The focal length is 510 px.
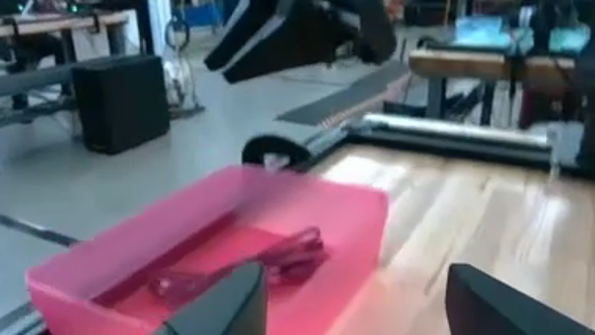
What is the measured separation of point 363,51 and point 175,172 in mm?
2811

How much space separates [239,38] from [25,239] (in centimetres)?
234.1

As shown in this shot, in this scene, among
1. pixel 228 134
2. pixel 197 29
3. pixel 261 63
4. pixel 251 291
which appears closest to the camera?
pixel 251 291

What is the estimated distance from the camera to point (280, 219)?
0.529m

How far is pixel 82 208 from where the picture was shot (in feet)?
8.692

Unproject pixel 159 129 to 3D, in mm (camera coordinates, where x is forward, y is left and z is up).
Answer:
(3669, 969, 261)

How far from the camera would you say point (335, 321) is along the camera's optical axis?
0.389 m

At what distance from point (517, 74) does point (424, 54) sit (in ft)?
1.014

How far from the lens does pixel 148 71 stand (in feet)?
11.525

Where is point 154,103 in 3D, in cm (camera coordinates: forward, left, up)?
(359.5, 97.9, 43.8)

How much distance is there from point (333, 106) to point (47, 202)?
208.2cm

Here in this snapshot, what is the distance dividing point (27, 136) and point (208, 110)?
1351mm

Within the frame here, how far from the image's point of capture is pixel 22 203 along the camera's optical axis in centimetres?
271.7

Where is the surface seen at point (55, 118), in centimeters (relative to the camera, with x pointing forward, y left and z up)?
(421.6, 193.9, 38.5)

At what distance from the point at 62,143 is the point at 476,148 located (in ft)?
11.420

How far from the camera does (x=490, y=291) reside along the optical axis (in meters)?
0.088

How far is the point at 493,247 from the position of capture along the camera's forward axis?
1.597 ft

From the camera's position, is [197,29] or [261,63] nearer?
[261,63]

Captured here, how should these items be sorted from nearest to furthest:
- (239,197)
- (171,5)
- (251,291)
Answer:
(251,291)
(239,197)
(171,5)

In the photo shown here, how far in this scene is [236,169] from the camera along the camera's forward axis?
54.2 centimetres

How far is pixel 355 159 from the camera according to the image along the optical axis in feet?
2.414

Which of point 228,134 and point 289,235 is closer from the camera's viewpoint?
point 289,235

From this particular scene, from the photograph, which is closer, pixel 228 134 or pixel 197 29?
pixel 228 134
